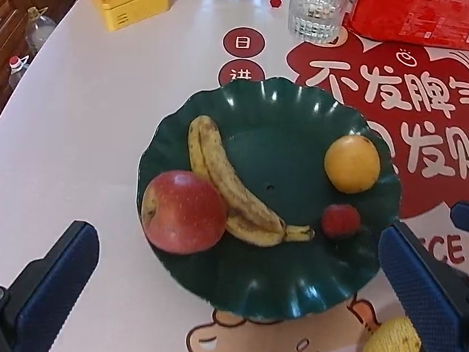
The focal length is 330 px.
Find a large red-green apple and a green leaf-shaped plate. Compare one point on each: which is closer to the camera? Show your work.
Large red-green apple: at (183, 214), depth ≈ 22.3 cm
Green leaf-shaped plate: at (277, 126), depth ≈ 34.6 cm
Depths: 22.3 < 34.6
Answer: large red-green apple
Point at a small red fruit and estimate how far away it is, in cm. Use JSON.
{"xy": [341, 219], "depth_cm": 26.1}
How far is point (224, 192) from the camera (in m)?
0.267
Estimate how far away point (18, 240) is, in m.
0.268
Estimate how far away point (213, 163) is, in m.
0.284
